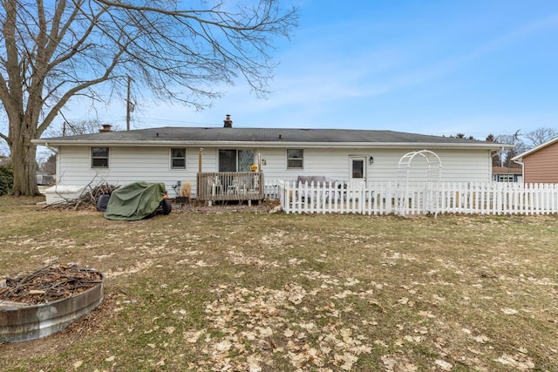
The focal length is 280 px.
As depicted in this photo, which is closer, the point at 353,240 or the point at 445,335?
the point at 445,335

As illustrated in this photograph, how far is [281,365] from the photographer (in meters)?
2.00

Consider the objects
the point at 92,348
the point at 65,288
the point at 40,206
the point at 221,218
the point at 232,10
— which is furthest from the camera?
the point at 40,206

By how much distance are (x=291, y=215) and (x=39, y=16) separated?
6.41m

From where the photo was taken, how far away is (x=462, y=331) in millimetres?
2414

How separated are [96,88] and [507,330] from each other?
532 inches

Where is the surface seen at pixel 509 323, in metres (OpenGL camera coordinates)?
(2.06, -1.23, -2.53)

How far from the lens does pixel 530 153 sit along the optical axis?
62.8 feet

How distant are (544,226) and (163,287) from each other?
27.8 feet

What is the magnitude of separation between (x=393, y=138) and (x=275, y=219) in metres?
8.47

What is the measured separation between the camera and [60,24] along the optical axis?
5355mm

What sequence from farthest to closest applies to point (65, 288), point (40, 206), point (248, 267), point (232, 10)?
1. point (40, 206)
2. point (232, 10)
3. point (248, 267)
4. point (65, 288)

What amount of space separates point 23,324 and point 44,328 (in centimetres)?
14

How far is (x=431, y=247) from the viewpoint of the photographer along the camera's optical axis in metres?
4.95

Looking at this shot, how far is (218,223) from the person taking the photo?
704cm

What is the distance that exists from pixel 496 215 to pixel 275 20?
818 cm

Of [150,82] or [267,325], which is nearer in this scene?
[267,325]

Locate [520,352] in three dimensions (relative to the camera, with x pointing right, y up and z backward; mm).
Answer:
(1826, -1257, -2139)

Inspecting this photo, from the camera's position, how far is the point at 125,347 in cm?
220

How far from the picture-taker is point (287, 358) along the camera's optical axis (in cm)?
208

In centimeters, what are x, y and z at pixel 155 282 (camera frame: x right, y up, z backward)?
(-149, -117, -342)

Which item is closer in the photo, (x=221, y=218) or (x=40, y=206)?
(x=221, y=218)

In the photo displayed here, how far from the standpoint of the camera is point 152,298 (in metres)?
3.02
